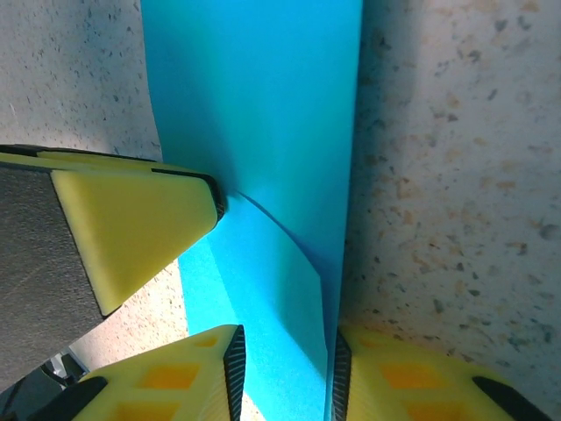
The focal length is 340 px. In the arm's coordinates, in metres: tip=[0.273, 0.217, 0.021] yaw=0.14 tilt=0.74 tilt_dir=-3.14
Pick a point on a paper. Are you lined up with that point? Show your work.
Paper: at (272, 289)
Spot straight below the gripper: (309, 323)
Offset right in the picture ≈ -0.016 m
Offset up in the picture ≈ 0.004 m
Picture right, in the arm's axes = (cos(yaw), sin(yaw)) = (cos(0.14), sin(0.14)) = (0.990, 0.140)
Picture up, in the arm's axes = (-sin(yaw), cos(yaw)) = (-0.140, 0.990)
Move = offset right · picture right + offset up · picture up = -0.016 · (0.990, 0.140) + 0.004 · (-0.140, 0.990) = (-0.016, 0.002) m
New position = tip + move = (0.273, 0.217) + (-0.016, 0.002) = (0.257, 0.219) m
Distance to move = √((-0.016)² + 0.002²) = 0.016 m
Lined up (within 0.02 m)? 0.016 < 0.02, so yes
